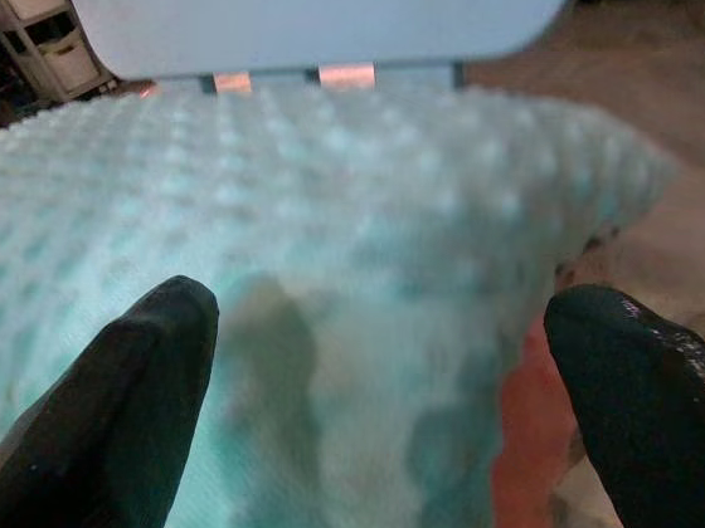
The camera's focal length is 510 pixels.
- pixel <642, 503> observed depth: 76 mm
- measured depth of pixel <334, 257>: 145 mm
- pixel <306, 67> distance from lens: 291 mm
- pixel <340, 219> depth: 157 mm
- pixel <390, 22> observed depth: 254 mm
